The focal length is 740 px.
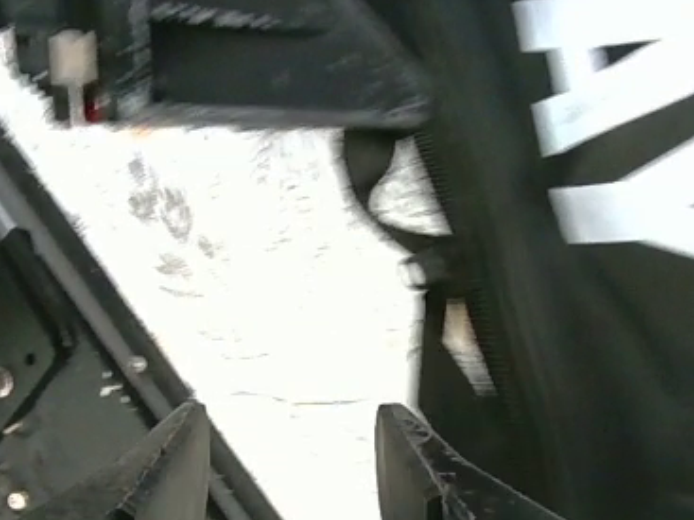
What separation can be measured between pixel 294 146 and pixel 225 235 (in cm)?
4.4

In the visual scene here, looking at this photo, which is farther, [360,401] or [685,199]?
[360,401]

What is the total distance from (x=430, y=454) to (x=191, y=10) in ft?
0.383

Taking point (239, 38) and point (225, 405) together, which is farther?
point (225, 405)

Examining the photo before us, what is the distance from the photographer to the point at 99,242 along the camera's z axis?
31.9 cm

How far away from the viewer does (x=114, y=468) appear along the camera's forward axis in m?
0.105

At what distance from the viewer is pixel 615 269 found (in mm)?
200

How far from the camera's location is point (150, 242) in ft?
1.006

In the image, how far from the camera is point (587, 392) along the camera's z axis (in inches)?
7.83

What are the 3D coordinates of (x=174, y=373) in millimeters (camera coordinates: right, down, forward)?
(-70, 46, 295)

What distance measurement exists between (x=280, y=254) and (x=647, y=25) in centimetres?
14.1

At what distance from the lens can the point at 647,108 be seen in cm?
19.8

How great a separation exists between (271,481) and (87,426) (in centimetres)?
9.4

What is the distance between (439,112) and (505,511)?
136 mm

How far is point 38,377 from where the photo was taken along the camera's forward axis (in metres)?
0.316

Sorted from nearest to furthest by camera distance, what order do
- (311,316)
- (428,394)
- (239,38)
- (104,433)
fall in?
(239,38), (428,394), (311,316), (104,433)

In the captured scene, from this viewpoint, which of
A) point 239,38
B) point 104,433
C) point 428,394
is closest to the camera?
point 239,38

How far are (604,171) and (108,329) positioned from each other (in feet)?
0.692

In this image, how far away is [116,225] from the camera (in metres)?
0.315

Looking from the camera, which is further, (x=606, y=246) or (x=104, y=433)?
(x=104, y=433)

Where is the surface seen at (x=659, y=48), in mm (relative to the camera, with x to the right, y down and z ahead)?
(78, -53, 198)

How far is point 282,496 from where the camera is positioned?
267mm

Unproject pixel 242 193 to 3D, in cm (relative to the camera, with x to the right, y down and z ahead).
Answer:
(-4.1, -2.5, 28.9)
